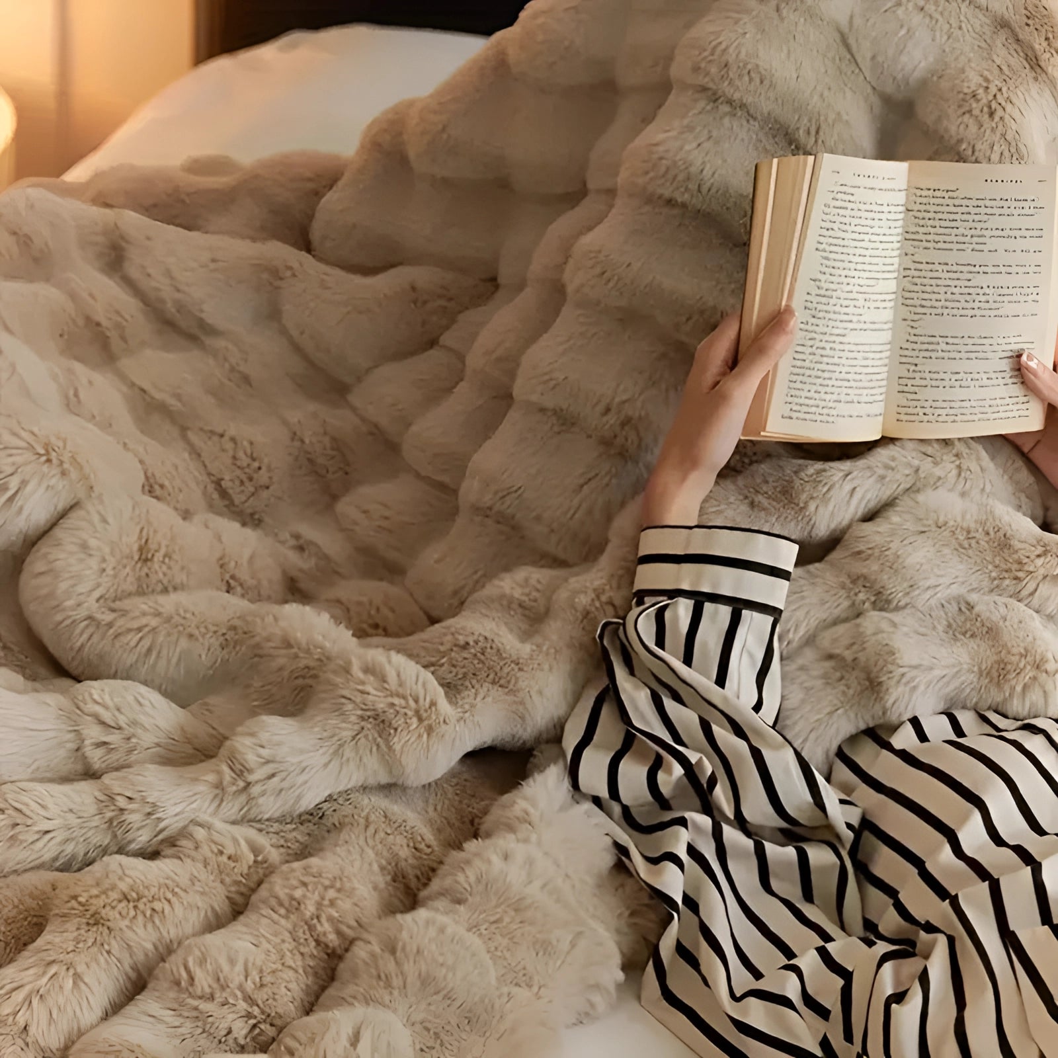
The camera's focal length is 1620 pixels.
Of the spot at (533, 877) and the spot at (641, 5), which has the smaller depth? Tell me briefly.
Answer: The spot at (533, 877), it seems.
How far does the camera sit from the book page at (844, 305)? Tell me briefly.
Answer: Close to 44.0 in.
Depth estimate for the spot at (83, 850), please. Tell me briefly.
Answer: Its depth is about 38.7 in.
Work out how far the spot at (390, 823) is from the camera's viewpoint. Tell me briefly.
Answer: I'd say 40.9 in.
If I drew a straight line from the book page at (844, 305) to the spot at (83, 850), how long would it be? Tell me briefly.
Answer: I'd say 24.2 in.
